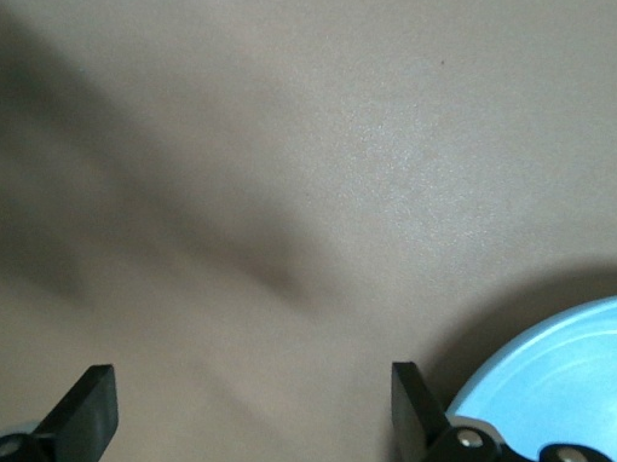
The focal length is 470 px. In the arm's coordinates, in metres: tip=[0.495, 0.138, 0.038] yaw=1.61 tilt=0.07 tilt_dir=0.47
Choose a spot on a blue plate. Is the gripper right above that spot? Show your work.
Blue plate: at (582, 379)
Going straight down, the gripper lands at: (257, 318)
Error right in the image ≈ 0.145 m
Error up in the image ≈ -0.030 m
Image right, in the arm's axes = (cos(yaw), sin(yaw)) = (cos(1.61), sin(1.61)) = (-0.039, 0.999)
Image up, in the arm's axes = (-sin(yaw), cos(yaw)) = (-0.999, -0.039)
Move = error right · image right + error up · image up = 0.145 · (-0.039, 0.999) + (-0.030) · (-0.999, -0.039) = (0.024, 0.146) m
Target = tip + move = (0.495, 0.138) + (0.024, 0.146) = (0.519, 0.284) m
Distance to move = √(0.024² + 0.146²) = 0.148 m
Lined up (within 0.02 m)? 0.148 ≥ 0.02, so no
